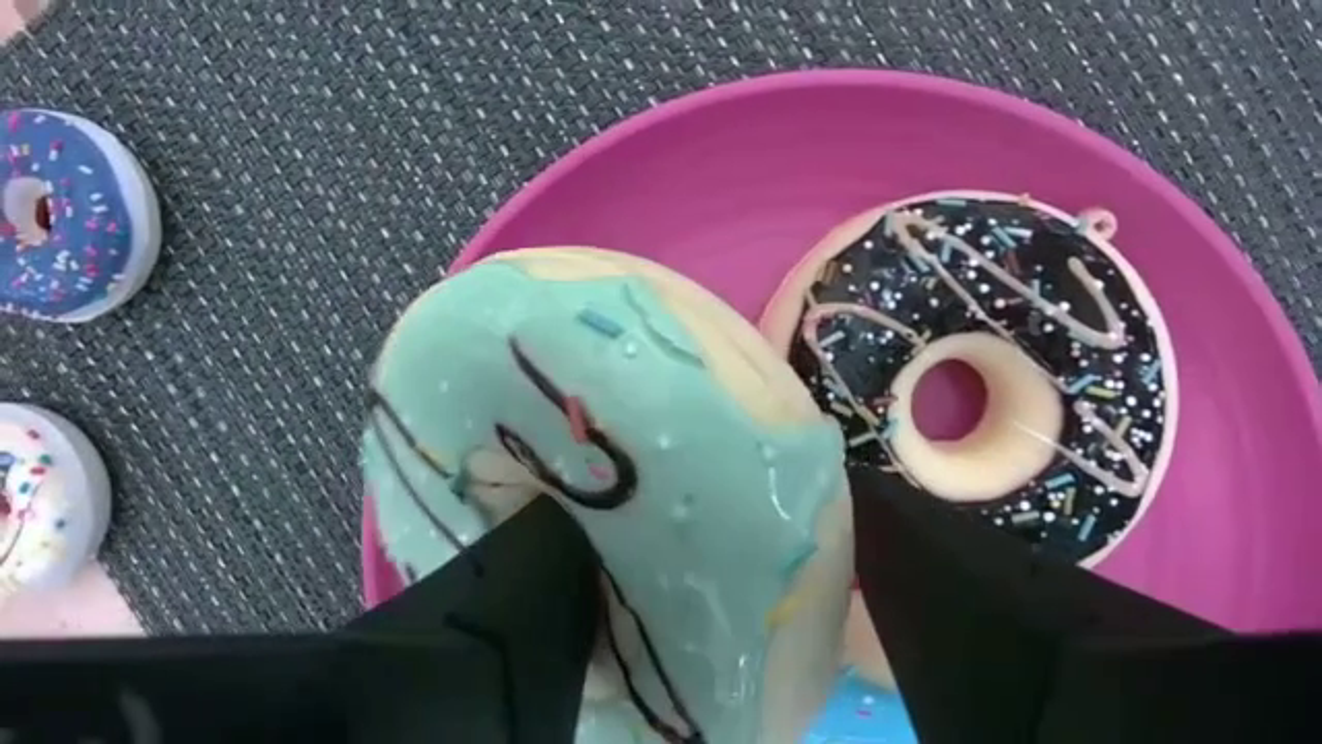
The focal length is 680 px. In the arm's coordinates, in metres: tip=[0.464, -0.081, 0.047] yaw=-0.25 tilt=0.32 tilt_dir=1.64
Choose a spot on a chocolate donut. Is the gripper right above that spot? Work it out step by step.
Chocolate donut: at (992, 406)
Where the gripper would land: (729, 491)
Offset right in the picture: about 0.050 m
Offset up in the picture: about 0.012 m
Picture right, in the arm's axes = (cos(yaw), sin(yaw)) = (cos(-0.25), sin(-0.25)) = (0.969, -0.247)
Picture up, in the arm's axes = (-sin(yaw), cos(yaw)) = (0.247, 0.969)
Move = offset right * picture right + offset up * picture up = 0.050 * (0.969, -0.247) + 0.012 * (0.247, 0.969) = (0.051, -0.001) m
Goal = tip + move = (0.464, -0.081) + (0.051, -0.001) = (0.515, -0.082) m
Length of the move = sqrt(0.051^2 + (-0.001)^2) = 0.051 m
Lined up (within 0.02 m)? 0.051 >= 0.02, so no
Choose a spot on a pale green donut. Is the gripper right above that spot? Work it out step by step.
Pale green donut: at (618, 497)
Where the gripper would land: (729, 491)
Offset right in the picture: about -0.014 m
Offset up in the picture: about 0.005 m
Picture right, in the arm's axes = (cos(yaw), sin(yaw)) = (cos(-0.25), sin(-0.25)) = (0.969, -0.247)
Picture up, in the arm's axes = (-sin(yaw), cos(yaw)) = (0.247, 0.969)
Move = offset right * picture right + offset up * picture up = -0.014 * (0.969, -0.247) + 0.005 * (0.247, 0.969) = (-0.012, 0.008) m
Goal = tip + move = (0.464, -0.081) + (-0.012, 0.008) = (0.452, -0.073) m
Length of the move = sqrt((-0.012)^2 + 0.008^2) = 0.014 m
Lined up (within 0.02 m)? 0.014 < 0.02, so yes
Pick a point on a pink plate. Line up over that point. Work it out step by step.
Pink plate: at (682, 187)
Where the gripper would land: (729, 491)
Offset right in the picture: about -0.011 m
Offset up in the picture: about 0.057 m
Picture right, in the arm's axes = (cos(yaw), sin(yaw)) = (cos(-0.25), sin(-0.25)) = (0.969, -0.247)
Picture up, in the arm's axes = (-sin(yaw), cos(yaw)) = (0.247, 0.969)
Move = offset right * picture right + offset up * picture up = -0.011 * (0.969, -0.247) + 0.057 * (0.247, 0.969) = (0.003, 0.058) m
Goal = tip + move = (0.464, -0.081) + (0.003, 0.058) = (0.467, -0.023) m
Length of the move = sqrt(0.003^2 + 0.058^2) = 0.058 m
Lined up to begin with (within 0.02 m)? 0.058 >= 0.02, so no
